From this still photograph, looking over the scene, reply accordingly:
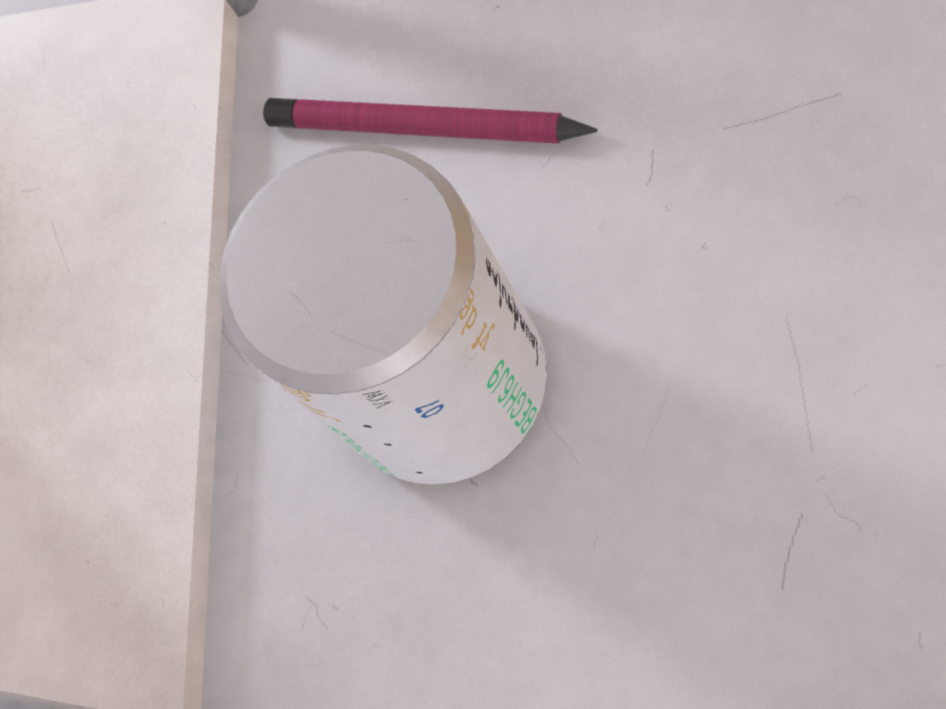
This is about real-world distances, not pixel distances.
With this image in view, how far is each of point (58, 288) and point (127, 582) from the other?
117 mm

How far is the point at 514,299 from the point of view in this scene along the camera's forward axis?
42.3cm

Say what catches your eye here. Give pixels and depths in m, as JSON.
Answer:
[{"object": "can", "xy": [384, 313], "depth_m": 0.367}]

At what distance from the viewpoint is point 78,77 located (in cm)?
54.2

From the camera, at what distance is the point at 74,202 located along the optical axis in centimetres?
52.3

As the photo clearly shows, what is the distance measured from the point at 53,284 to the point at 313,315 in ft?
0.594

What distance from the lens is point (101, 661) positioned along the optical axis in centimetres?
45.9

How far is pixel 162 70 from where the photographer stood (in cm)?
53.3

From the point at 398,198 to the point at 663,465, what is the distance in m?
0.134

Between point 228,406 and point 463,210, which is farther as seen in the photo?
point 228,406

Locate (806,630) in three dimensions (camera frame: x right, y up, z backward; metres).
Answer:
(0.102, -0.084, -0.421)

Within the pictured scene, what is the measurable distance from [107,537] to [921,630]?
26.7 centimetres

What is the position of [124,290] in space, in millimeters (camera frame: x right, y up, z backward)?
(-127, 23, -505)

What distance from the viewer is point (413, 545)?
18.12 inches

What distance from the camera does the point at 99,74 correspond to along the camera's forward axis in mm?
540

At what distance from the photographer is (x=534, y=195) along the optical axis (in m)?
0.492

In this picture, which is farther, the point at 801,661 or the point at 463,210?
the point at 801,661

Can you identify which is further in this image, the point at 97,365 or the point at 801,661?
the point at 97,365
